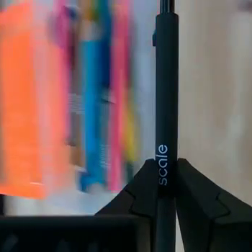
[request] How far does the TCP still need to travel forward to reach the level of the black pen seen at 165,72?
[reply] The black pen seen at 165,72 is 0.7 cm ahead.
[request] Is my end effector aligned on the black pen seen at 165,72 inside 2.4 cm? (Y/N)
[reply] N.
